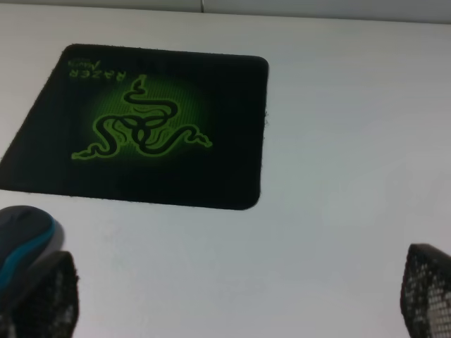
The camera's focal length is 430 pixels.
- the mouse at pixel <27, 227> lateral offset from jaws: 17.2cm to the left.
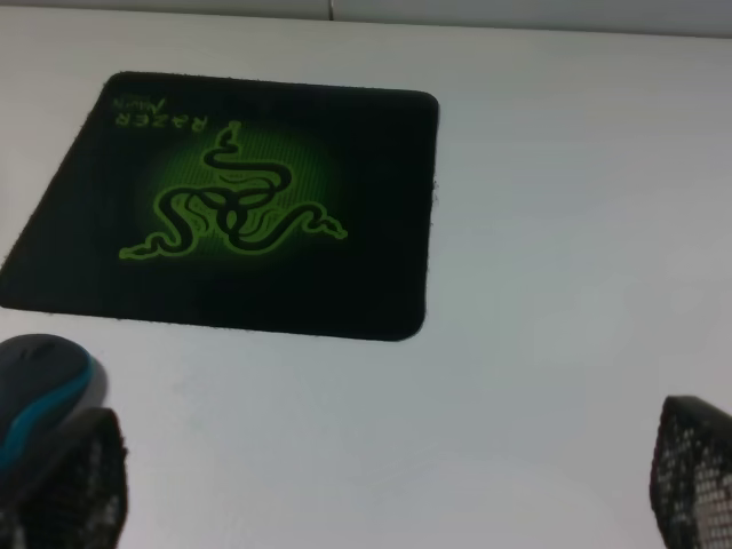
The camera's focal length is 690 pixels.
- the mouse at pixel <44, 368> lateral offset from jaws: 17.2cm to the left.
